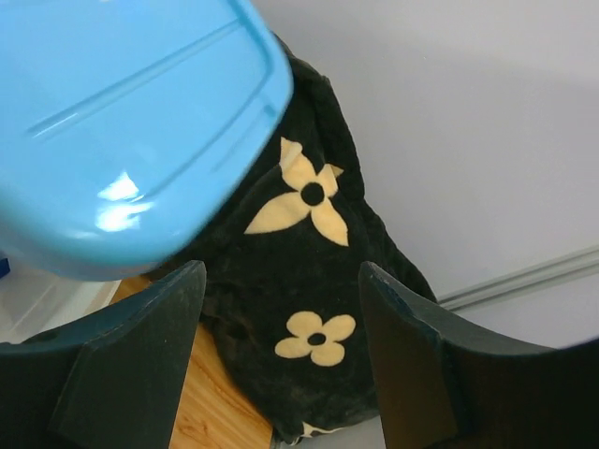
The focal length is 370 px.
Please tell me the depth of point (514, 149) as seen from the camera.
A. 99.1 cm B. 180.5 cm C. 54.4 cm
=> C
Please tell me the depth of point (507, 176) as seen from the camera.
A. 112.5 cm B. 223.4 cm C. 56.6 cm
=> C
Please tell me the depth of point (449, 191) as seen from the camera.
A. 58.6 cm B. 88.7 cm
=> A
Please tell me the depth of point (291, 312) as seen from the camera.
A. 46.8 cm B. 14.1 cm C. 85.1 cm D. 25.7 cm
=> A
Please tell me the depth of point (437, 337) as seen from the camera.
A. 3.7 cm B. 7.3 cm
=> B
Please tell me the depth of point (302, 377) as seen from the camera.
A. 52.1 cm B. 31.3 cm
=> A
